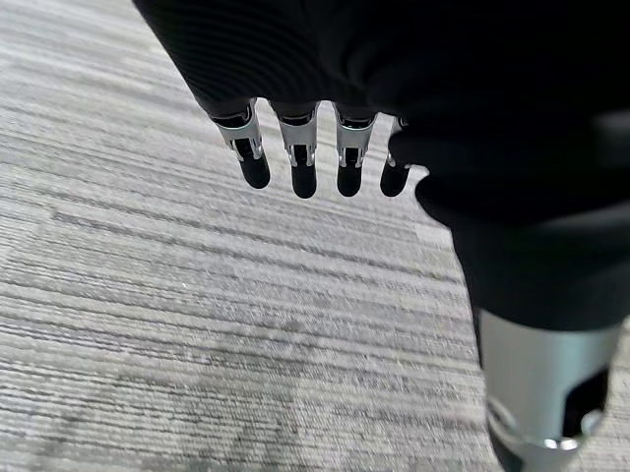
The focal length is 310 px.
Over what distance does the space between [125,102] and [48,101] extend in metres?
0.085

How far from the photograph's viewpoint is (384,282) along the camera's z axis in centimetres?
32.8

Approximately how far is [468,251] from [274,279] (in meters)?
0.239

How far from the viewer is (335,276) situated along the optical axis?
1.031ft

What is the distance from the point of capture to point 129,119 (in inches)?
15.96

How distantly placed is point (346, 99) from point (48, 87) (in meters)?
0.522

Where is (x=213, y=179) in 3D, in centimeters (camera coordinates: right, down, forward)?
(-13.0, -8.9, 36.9)

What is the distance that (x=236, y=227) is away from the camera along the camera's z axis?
0.324 m

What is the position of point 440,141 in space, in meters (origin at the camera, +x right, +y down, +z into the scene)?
(0.022, -0.021, 0.058)

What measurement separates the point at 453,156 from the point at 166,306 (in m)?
0.244

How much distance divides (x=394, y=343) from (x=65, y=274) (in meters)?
0.273

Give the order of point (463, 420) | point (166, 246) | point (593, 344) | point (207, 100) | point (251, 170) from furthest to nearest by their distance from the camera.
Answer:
point (166, 246) → point (463, 420) → point (251, 170) → point (207, 100) → point (593, 344)

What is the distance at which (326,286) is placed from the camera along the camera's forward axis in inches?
11.90

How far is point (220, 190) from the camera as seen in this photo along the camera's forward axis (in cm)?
35.8

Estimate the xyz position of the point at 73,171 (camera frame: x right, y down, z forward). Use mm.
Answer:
(-252, -83, 314)

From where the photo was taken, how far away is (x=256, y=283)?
28.1 centimetres

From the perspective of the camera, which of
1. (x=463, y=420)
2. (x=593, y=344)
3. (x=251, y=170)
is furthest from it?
(x=463, y=420)

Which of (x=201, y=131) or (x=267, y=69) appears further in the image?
(x=201, y=131)

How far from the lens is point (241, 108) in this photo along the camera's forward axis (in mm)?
109

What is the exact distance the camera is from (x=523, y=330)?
0.216 feet

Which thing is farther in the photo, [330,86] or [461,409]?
[461,409]

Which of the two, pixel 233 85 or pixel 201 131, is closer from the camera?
pixel 233 85

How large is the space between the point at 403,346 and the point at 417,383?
3.2 cm
